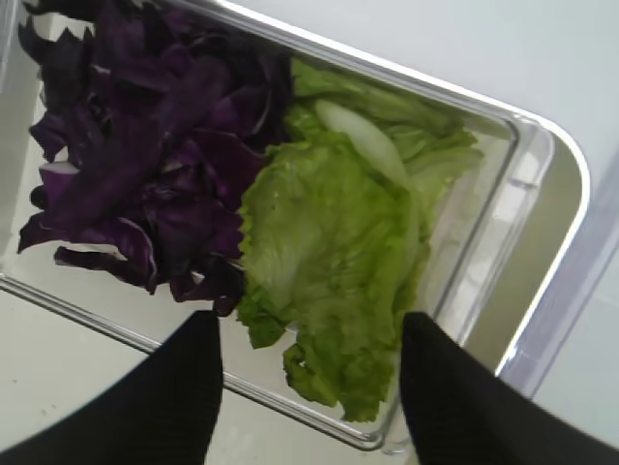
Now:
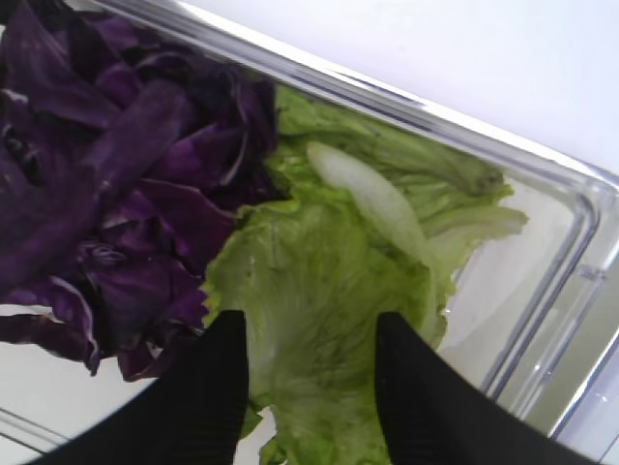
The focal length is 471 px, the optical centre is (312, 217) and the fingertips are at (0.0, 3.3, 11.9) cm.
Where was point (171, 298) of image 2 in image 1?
[212, 233]
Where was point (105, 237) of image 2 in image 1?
[164, 180]
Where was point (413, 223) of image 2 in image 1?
[397, 160]
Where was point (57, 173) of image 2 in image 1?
[129, 129]
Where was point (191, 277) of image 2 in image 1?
[228, 213]
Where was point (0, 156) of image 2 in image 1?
[85, 117]
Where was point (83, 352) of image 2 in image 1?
[144, 278]
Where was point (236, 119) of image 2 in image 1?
[263, 80]
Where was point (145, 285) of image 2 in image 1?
[192, 222]
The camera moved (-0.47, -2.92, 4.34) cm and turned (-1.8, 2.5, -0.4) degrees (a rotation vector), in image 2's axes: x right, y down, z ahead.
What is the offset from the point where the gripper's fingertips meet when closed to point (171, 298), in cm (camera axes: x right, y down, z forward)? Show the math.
In image 1: (212, 233)
Lens distortion: small
With the camera's turn undone = (212, 233) rotated by (1.8, -2.5, 0.4) degrees = (190, 218)
Parallax in y = 218 - 298 = -80 px
Pixels from centre = 218 - 217 = 1 px
Depth = (focal length * move down - pixels from centre * move ahead) / parallax = (471 * (-2.92) - 1 * 4.34) / (-80) = (-1375.32 - 4.34) / (-80) = -1379.66 / (-80) = 17.2 cm
Right of the camera = (x - centre x) * depth / focal length = (171 - 312) * 17.2 / 471 = -5.1 cm
Down from the camera = (y - centre y) * depth / focal length = (298 - 217) * 17.2 / 471 = 3.0 cm
Offset = (right, down, depth) - fingertips = (-5.1, 3.0, 17.2) - (0.0, 3.3, 11.9) = (-5.1, -0.3, 5.3) cm
Would closing now pinch that exact spot? no
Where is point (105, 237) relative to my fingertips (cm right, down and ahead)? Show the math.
In image 1: (164, 180)
Lens distortion: small
With the camera's turn undone = (164, 180) rotated by (1.8, -2.5, 0.4) degrees = (141, 163)
Parallax in y = 163 - 237 = -74 px
Pixels from centre = 163 - 217 = -54 px
Depth = (focal length * move down - pixels from centre * move ahead) / parallax = (471 * (-2.92) - (-54) * 4.34) / (-74) = (-1375.32 - (-234.36)) / (-74) = -1140.96 / (-74) = 15.4 cm
Right of the camera = (x - centre x) * depth / focal length = (105 - 312) * 15.4 / 471 = -6.8 cm
Down from the camera = (y - centre y) * depth / focal length = (237 - 217) * 15.4 / 471 = 0.7 cm
Offset = (right, down, depth) - fingertips = (-6.8, 0.7, 15.4) - (0.0, 3.3, 11.9) = (-6.8, -2.6, 3.5) cm
Would closing now pinch that exact spot? no
